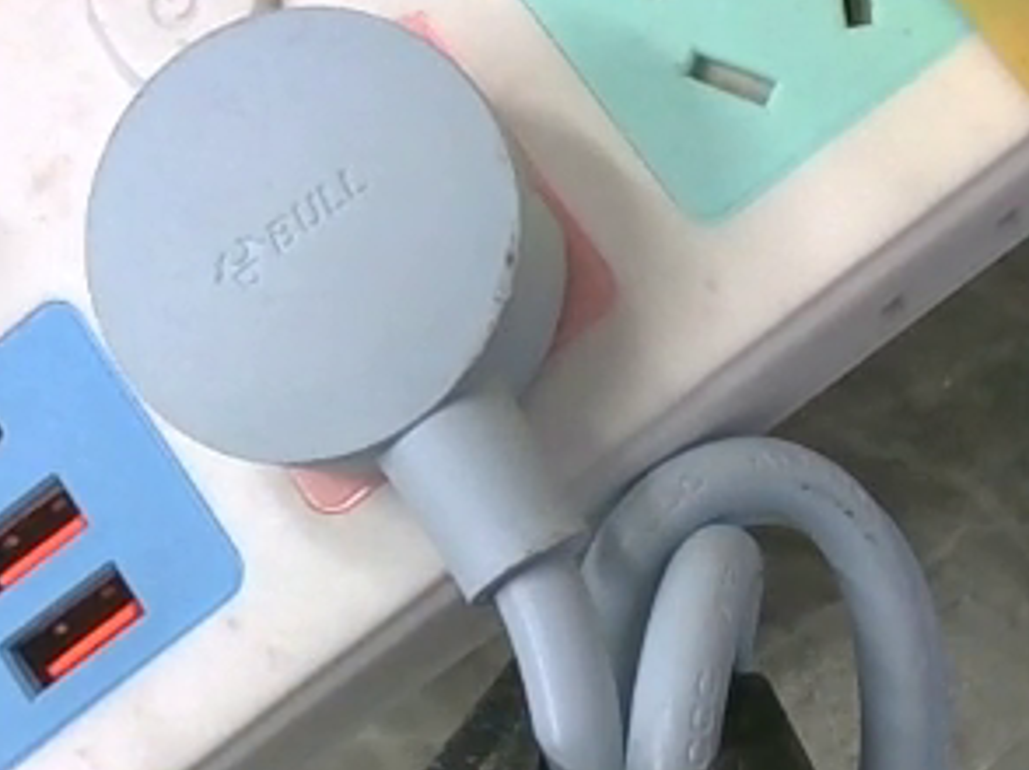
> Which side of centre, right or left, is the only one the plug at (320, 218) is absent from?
Right
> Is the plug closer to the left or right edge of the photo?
Left
